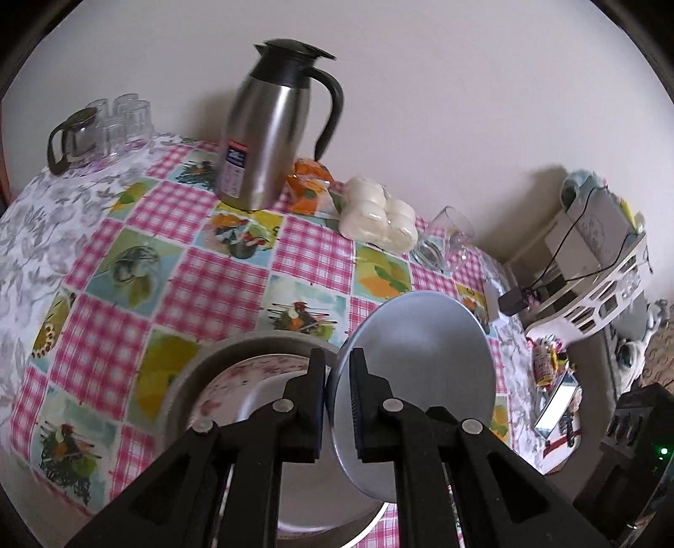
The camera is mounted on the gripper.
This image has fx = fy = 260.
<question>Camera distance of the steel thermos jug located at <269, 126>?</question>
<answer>Roughly 29 centimeters</answer>
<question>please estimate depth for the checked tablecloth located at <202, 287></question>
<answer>Roughly 30 centimeters</answer>
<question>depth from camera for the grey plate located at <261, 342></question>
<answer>Roughly 23 centimeters</answer>
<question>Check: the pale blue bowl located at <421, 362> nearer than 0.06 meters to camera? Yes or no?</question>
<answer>No</answer>
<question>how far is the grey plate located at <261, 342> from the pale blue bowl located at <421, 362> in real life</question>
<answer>Roughly 14 centimeters</answer>
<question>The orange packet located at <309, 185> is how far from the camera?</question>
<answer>Roughly 42 centimeters</answer>
